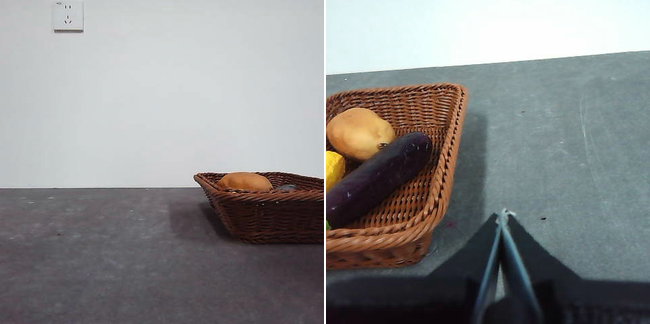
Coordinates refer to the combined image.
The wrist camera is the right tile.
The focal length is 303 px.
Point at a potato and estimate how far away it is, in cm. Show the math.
Pixel: (358, 132)
Edge pixels: (335, 149), (379, 116)
Size in pixels = sqrt((379 - 335)^2 + (149 - 116)^2) = 55 px
Physical size ≈ 5.7 cm
Distance = focal length * physical size / size in pixels = 303 * 5.7 / 55 = 31.4 cm
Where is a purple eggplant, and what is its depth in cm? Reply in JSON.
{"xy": [374, 178], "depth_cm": 28.3}
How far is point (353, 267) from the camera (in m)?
0.25
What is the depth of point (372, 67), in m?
0.71
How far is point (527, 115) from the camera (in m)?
0.47
